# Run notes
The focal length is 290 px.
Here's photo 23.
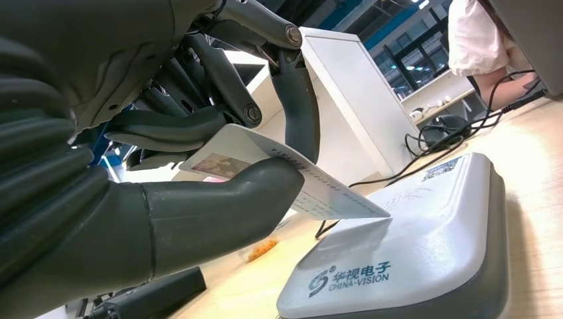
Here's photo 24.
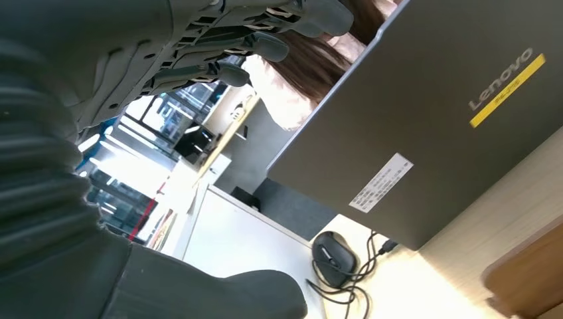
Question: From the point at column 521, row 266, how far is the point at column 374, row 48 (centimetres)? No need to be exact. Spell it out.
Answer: fifteen centimetres

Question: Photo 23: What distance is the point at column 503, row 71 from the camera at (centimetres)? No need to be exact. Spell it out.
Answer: sixty-seven centimetres

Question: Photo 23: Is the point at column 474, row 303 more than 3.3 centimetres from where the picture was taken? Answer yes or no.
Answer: yes

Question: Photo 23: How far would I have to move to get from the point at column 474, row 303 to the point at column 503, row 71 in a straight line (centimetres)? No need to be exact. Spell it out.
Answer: seventy-nine centimetres

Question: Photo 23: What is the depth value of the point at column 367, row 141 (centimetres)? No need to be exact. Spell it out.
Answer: thirty-eight centimetres

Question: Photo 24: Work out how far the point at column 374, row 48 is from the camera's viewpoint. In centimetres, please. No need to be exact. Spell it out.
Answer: nineteen centimetres

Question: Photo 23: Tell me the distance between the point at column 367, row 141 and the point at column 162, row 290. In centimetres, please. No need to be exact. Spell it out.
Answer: thirty-five centimetres

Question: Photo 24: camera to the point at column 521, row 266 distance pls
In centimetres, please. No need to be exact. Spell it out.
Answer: fifteen centimetres

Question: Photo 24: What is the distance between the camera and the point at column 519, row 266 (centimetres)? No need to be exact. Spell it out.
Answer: fifteen centimetres

